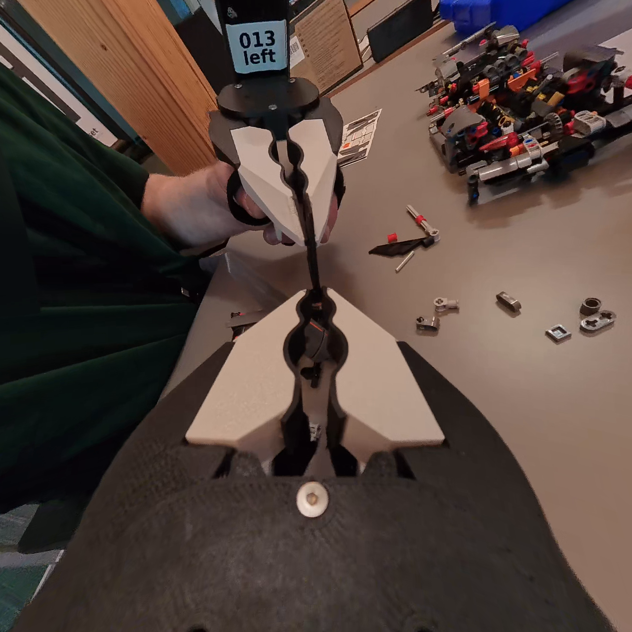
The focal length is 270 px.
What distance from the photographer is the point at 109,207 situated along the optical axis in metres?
0.285

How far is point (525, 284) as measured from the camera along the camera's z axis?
174mm

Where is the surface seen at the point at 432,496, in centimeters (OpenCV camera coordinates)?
(2.2, 3.4, 5.0)

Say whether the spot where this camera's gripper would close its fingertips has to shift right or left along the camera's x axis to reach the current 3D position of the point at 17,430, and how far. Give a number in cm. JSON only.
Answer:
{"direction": "left", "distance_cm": 22.5}

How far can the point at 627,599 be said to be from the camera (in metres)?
0.094

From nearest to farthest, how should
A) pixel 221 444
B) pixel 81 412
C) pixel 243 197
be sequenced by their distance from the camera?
pixel 221 444 < pixel 243 197 < pixel 81 412

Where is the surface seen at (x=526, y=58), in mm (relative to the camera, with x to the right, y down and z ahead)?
(187, -229, 235)

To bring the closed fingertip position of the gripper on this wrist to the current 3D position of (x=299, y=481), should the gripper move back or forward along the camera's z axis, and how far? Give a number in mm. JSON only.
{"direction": "back", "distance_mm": 100}

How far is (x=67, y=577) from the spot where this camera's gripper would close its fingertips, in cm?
13.0

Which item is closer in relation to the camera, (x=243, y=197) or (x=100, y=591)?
(x=100, y=591)

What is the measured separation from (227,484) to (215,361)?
4.2 cm

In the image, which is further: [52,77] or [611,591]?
[52,77]

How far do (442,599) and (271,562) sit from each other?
0.026 metres

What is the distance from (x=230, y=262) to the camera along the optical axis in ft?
0.906

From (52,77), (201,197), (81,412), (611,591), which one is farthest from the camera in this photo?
(52,77)

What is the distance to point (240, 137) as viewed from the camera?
0.172 meters

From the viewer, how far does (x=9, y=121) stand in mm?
229

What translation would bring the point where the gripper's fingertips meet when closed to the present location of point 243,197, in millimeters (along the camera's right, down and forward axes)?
(-60, -83, 65)

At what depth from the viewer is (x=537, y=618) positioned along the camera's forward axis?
0.037m

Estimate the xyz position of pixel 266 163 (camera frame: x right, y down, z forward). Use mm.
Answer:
(-29, -90, 157)

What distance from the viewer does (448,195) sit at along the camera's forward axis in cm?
25.7

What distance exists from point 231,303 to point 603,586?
34.1 cm

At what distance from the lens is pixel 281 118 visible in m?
0.186

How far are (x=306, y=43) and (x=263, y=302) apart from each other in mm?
695

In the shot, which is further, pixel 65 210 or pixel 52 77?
pixel 52 77

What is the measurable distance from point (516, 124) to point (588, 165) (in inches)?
2.53

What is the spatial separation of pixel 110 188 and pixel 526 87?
0.437 meters
